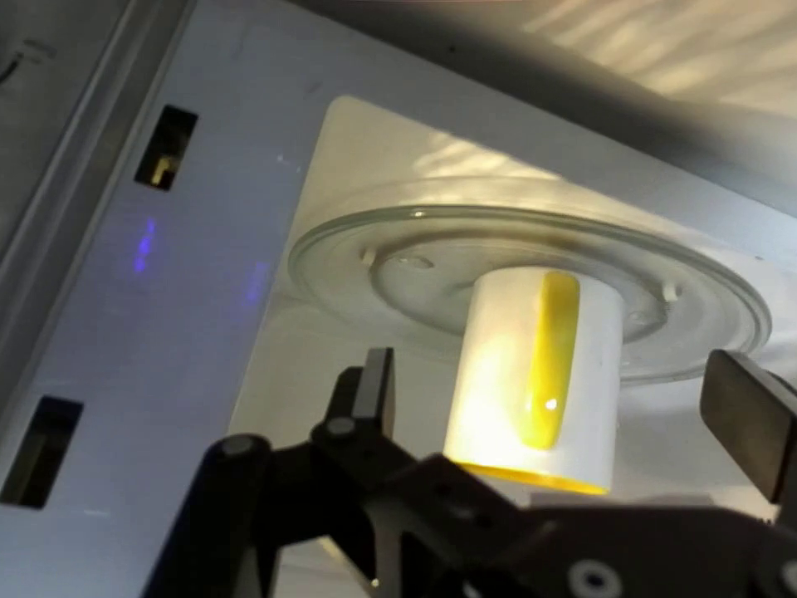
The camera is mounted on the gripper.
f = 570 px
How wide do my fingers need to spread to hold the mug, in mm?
78

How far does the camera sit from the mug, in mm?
266

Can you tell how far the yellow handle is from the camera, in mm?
263

